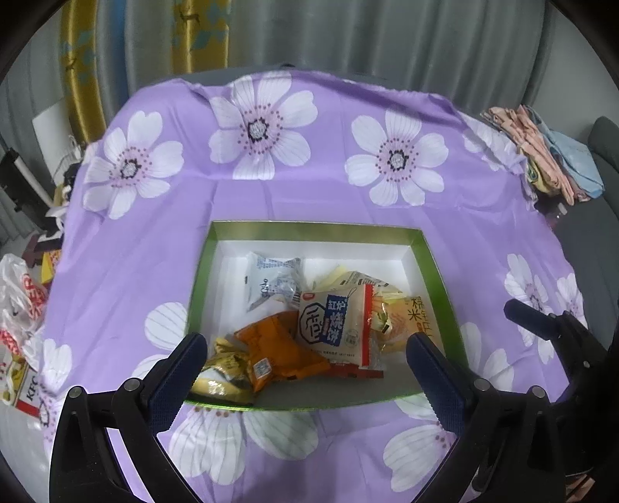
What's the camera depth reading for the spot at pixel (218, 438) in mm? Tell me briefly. 182 mm, roughly.
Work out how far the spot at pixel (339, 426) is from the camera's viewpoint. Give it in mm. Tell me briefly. 205 mm or so.
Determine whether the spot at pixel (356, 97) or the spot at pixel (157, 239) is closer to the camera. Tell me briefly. Looks like the spot at pixel (157, 239).
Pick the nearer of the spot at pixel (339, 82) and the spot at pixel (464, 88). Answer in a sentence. The spot at pixel (339, 82) is in front.
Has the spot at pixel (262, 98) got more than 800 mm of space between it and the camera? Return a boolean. False
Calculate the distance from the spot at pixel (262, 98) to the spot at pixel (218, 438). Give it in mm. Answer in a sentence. I'd say 526 mm.
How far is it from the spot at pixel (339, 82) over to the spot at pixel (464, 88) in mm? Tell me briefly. approx 835 mm
